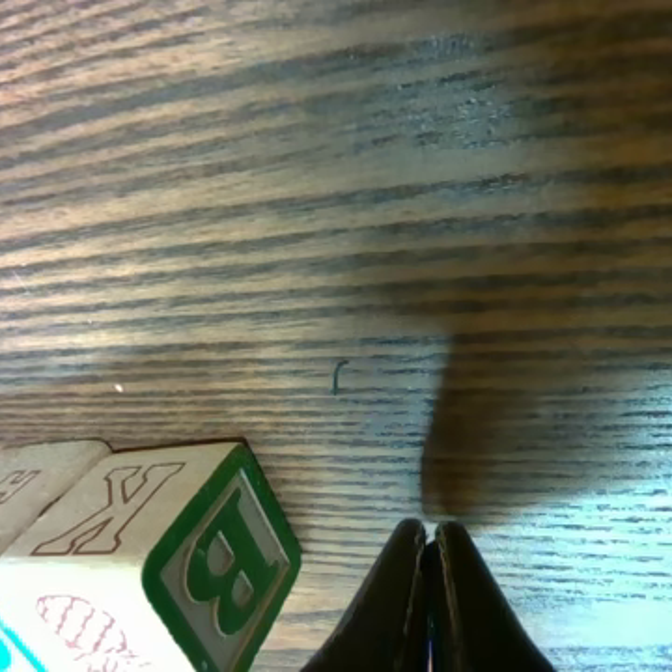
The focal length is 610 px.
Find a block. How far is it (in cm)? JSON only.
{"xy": [144, 577], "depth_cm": 8.0}
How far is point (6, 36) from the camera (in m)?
0.079
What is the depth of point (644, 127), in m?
0.066
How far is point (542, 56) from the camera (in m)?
0.065
